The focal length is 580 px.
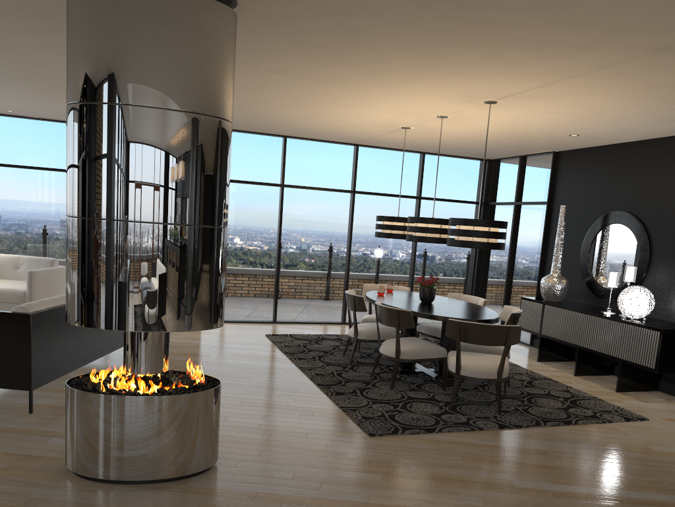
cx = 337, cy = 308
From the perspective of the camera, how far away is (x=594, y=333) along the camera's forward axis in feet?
21.2

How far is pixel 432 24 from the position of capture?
3.39 metres

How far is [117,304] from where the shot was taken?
3.14 meters

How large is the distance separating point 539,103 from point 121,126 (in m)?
3.78

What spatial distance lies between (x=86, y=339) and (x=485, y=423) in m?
3.48

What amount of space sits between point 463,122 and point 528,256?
286 centimetres

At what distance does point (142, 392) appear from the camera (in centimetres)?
334

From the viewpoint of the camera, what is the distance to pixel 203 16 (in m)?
3.04

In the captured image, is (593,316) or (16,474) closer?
(16,474)

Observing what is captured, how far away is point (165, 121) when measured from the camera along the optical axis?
3038 millimetres

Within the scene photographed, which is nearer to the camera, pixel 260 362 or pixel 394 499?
pixel 394 499

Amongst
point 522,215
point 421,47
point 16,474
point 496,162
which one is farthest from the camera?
point 496,162

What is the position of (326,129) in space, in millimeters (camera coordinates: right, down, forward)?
(-140, -2318, 7492)

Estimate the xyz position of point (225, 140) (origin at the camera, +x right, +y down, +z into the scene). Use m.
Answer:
(-0.63, -0.95, 3.27)

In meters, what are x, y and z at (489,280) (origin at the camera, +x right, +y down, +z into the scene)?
(2.46, -0.46, 9.42)

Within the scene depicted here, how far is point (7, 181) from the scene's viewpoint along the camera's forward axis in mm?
8424

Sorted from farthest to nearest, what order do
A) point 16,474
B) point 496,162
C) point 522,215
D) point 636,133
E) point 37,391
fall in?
point 496,162 → point 522,215 → point 636,133 → point 37,391 → point 16,474

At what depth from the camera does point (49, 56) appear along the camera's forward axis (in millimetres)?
4785

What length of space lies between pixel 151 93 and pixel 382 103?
3.15 m

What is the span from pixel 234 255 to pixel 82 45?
549cm

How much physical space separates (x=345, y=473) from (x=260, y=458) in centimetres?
58

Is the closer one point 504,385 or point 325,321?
point 504,385

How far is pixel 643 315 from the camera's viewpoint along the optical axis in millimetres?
6066
